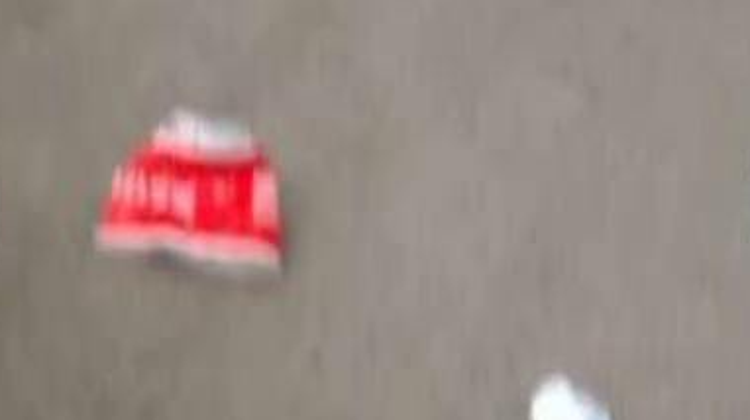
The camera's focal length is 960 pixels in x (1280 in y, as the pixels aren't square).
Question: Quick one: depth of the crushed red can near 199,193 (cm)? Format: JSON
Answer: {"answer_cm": 86.2}

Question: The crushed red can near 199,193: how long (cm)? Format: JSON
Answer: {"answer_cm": 14.9}

